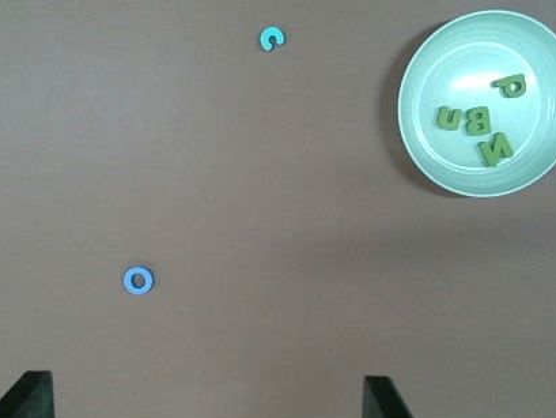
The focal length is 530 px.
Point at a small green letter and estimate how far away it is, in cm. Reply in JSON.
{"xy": [499, 149], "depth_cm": 58.4}
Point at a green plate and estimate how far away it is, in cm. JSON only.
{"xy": [490, 86], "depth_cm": 57.9}
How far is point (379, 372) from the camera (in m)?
0.632
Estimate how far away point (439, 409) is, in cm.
63.8
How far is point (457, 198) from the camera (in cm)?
60.2
